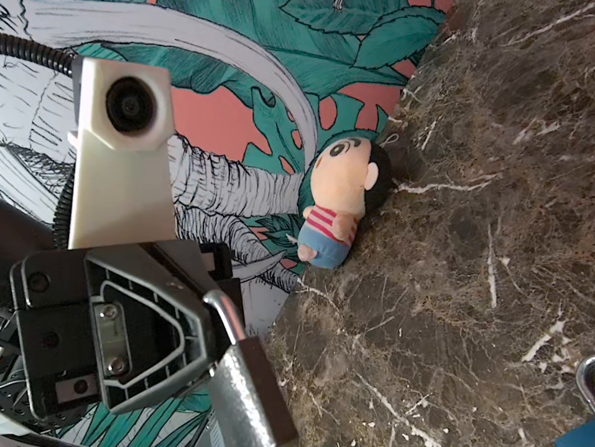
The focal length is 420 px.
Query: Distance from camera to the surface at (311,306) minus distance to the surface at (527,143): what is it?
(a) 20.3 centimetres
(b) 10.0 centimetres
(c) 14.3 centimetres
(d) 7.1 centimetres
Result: a
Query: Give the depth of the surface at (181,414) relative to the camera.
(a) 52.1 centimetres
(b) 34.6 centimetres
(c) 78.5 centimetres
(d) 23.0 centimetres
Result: c
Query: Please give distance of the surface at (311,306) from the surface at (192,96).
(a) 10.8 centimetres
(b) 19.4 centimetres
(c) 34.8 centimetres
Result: c
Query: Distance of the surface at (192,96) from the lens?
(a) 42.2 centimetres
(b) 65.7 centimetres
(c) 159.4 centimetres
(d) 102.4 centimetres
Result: b
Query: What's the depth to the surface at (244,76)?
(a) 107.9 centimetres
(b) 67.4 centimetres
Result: b
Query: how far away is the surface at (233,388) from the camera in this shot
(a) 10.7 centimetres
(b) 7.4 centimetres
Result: a
